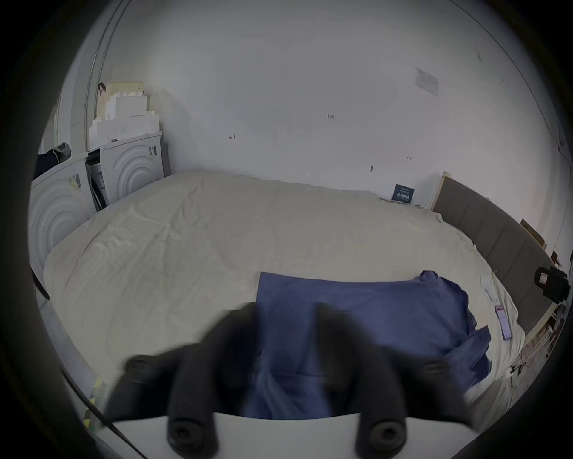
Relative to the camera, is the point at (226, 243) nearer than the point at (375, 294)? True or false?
False
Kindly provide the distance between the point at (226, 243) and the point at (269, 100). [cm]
96.4 cm
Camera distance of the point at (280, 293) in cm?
34.4 cm
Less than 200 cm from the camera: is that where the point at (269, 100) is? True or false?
True
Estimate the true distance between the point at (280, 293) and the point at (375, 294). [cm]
22.1 cm
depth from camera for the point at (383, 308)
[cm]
30.3 cm
